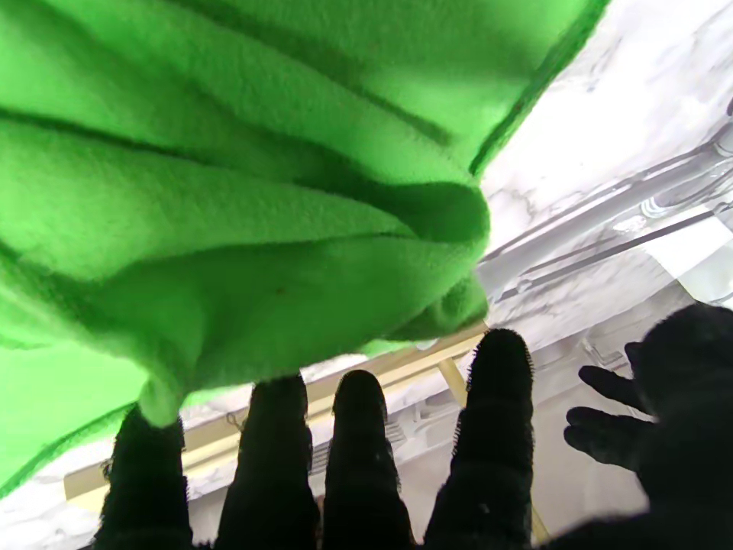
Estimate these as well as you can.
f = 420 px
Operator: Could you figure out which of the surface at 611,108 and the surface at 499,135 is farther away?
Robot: the surface at 611,108
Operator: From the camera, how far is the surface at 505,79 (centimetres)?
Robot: 13.1 centimeters
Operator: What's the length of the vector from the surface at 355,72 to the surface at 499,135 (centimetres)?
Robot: 7.0 centimeters
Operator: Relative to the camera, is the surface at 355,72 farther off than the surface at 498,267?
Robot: no
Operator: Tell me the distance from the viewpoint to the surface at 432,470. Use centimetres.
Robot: 59.4 centimeters
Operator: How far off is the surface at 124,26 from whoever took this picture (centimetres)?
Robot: 7.5 centimeters
